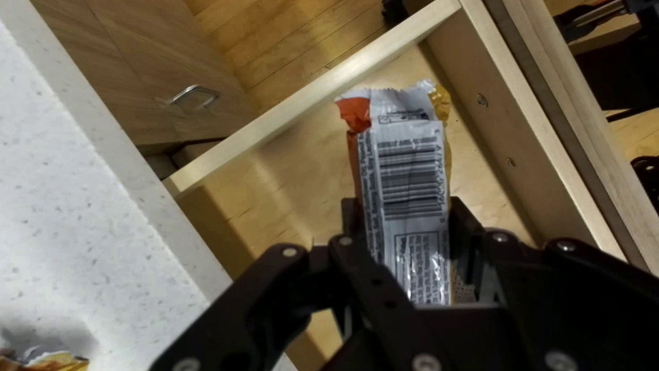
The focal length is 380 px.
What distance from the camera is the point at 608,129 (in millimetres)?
224

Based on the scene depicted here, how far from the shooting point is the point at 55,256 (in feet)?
0.60

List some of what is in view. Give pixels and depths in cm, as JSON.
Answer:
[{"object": "wrapped candy bar", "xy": [406, 169], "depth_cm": 15.4}]

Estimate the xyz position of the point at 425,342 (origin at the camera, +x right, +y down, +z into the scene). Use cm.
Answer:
(1.8, 3.2, 7.4)

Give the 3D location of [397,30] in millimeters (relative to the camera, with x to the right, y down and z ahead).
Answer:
(40, -93, 232)

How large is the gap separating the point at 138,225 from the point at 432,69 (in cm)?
25.8

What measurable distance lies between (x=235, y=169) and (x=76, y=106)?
6.16 inches

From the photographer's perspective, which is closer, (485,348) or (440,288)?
(485,348)

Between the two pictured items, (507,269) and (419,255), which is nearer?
(507,269)

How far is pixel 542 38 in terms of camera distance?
217mm

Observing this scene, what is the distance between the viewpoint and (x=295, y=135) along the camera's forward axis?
12.97 inches

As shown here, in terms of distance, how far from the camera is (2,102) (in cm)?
17.3

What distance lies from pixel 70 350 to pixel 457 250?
195mm

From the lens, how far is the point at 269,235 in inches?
13.42

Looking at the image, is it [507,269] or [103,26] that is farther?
[103,26]

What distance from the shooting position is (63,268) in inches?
7.25

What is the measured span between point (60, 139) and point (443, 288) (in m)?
0.19

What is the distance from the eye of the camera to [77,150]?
0.18m
